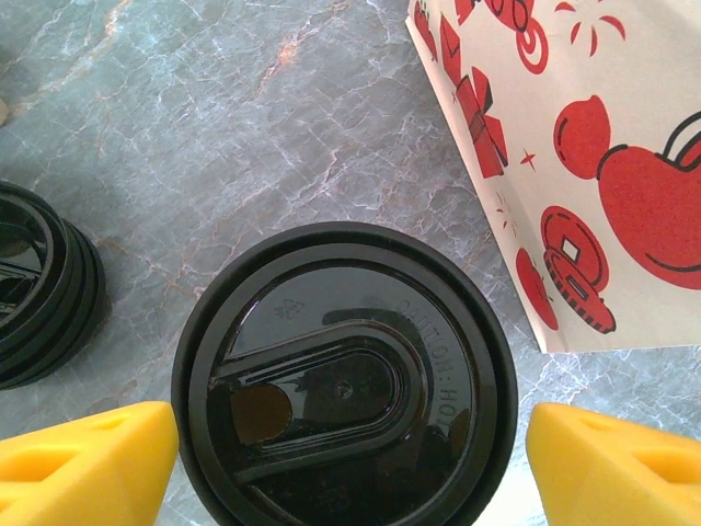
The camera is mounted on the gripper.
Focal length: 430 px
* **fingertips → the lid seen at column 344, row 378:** 1.2 cm
